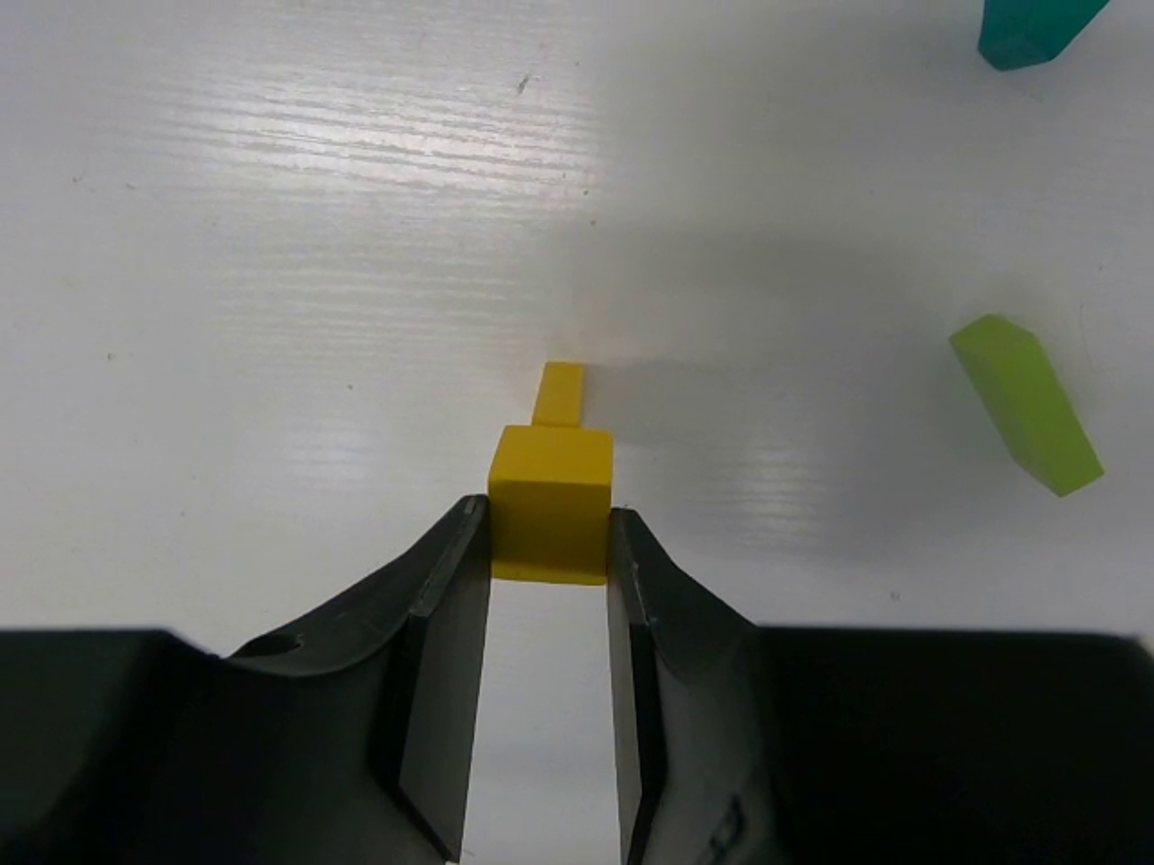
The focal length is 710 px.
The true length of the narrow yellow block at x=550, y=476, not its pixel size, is 34 mm.
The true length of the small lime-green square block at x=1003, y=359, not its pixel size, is 55 mm.
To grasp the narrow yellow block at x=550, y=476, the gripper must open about 24 mm.
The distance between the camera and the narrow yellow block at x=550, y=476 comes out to 144 mm.
